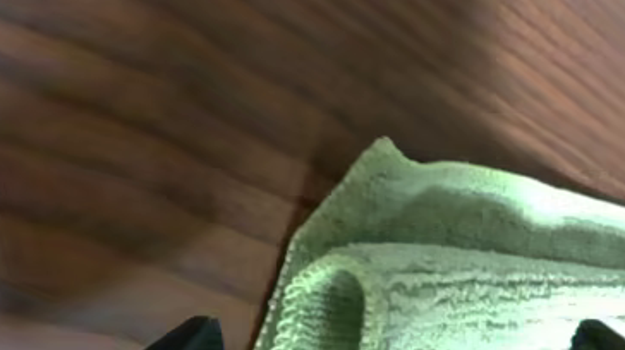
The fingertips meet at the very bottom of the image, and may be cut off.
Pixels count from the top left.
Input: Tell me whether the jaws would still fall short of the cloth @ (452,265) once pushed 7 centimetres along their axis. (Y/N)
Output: N
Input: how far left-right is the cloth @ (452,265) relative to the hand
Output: For the cloth @ (452,265): 1.4 centimetres right.
